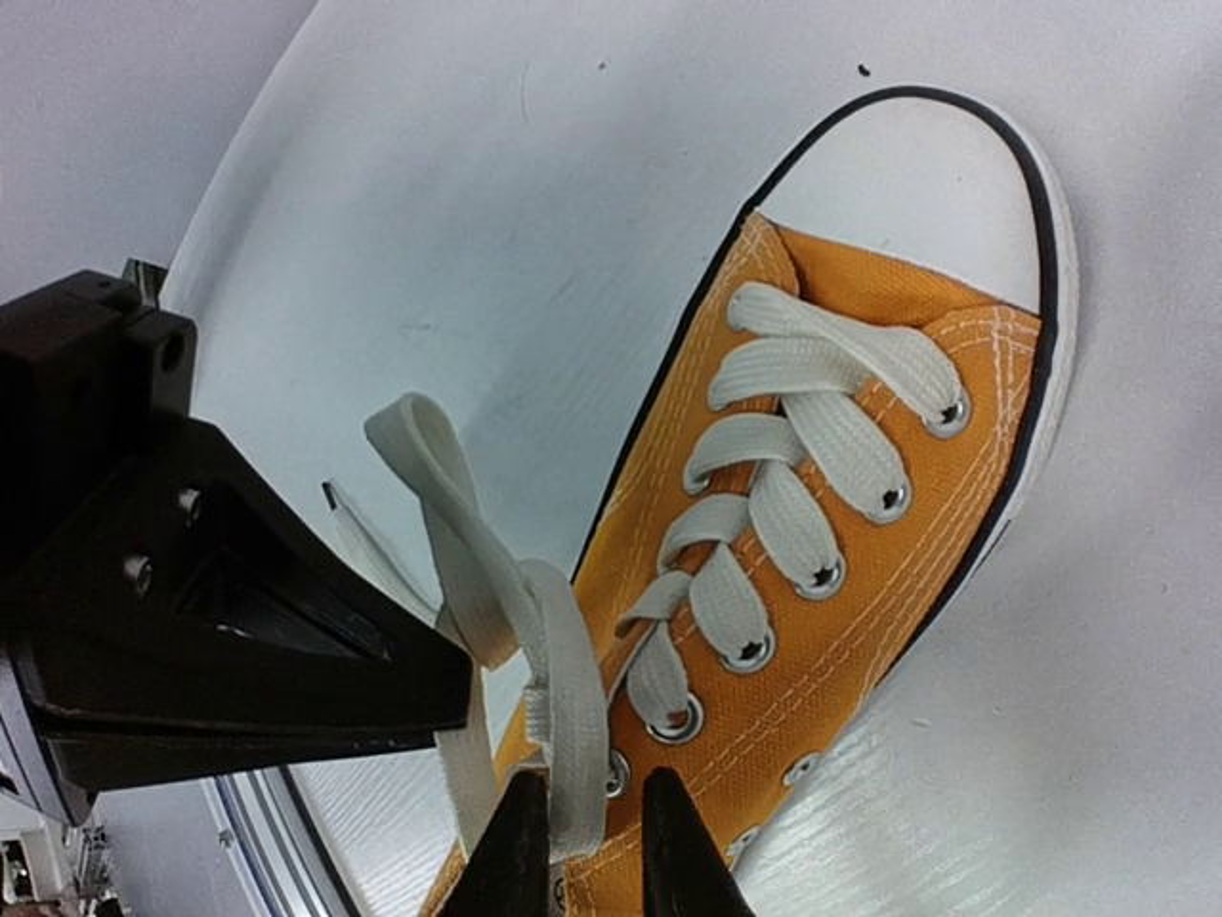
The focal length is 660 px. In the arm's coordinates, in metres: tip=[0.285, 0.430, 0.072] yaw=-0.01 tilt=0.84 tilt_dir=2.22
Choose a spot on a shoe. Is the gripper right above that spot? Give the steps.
Shoe: at (846, 425)
Where the gripper would land: (611, 789)
Offset right in the picture ≈ 0.033 m
Offset up in the picture ≈ 0.057 m
Picture right, in the arm's axes = (cos(yaw), sin(yaw)) = (cos(-0.01), sin(-0.01)) = (1.000, -0.010)
Picture up, in the arm's axes = (-sin(yaw), cos(yaw)) = (0.010, 1.000)
Move = offset right × picture right + offset up × picture up = 0.033 × (1.000, -0.010) + 0.057 × (0.010, 1.000) = (0.034, 0.057) m
New position = tip + move = (0.285, 0.430) + (0.034, 0.057) = (0.319, 0.487) m
Distance to move = √(0.034² + 0.057²) = 0.066 m
Lined up (within 0.02 m)? 0.066 ≥ 0.02, so no
